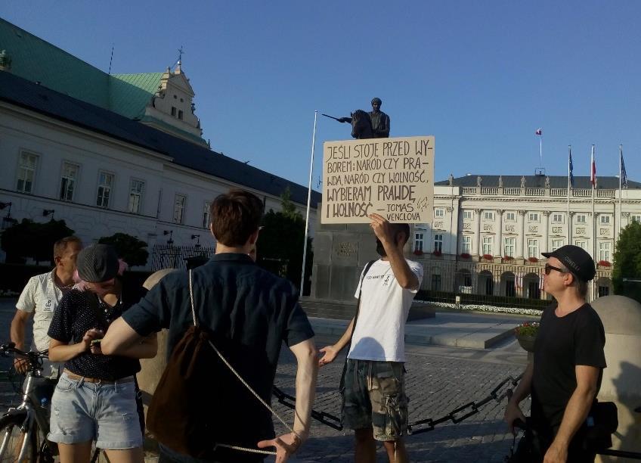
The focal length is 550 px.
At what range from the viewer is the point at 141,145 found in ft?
126

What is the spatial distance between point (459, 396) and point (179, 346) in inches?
252

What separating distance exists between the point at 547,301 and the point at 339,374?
4022 centimetres

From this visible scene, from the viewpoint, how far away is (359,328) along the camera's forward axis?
356cm

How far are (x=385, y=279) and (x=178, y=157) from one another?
1784 inches

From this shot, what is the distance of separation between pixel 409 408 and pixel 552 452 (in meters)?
4.26

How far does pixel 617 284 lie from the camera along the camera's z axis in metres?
47.2

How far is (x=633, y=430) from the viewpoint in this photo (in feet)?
11.7

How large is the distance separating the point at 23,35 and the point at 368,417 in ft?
173

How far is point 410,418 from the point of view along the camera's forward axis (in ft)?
20.5

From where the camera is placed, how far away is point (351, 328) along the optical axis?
3688mm

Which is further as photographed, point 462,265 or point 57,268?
point 462,265

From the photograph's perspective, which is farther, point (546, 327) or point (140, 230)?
point (140, 230)

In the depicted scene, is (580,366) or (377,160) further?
(377,160)

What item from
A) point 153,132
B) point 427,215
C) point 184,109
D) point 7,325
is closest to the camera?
point 427,215

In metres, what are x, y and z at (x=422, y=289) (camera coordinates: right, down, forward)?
(9.81, 5.54, 52.69)

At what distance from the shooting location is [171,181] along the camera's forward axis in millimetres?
43500

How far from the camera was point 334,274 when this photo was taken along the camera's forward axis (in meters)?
16.5

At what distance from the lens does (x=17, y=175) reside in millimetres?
30797

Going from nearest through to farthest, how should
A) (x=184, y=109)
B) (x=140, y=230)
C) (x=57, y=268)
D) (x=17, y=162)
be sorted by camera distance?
(x=57, y=268) < (x=17, y=162) < (x=140, y=230) < (x=184, y=109)

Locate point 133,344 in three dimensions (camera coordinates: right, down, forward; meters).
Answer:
(-0.79, 0.48, 2.32)

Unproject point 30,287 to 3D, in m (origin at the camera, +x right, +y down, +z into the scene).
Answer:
(-2.16, 0.42, 4.09)

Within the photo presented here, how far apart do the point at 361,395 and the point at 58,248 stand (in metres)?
2.46
